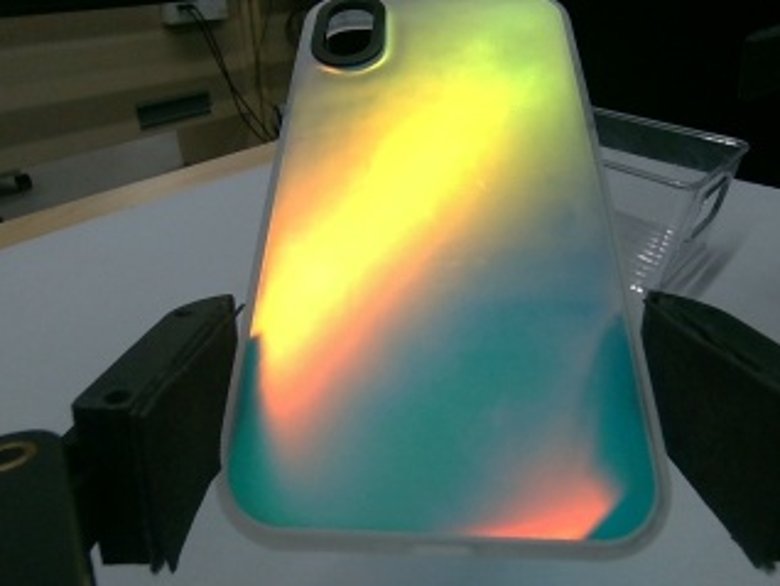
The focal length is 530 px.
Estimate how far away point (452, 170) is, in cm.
10.2
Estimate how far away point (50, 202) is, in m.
1.80
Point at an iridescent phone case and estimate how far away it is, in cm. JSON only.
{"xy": [442, 427], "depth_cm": 8.5}
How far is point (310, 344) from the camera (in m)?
0.09
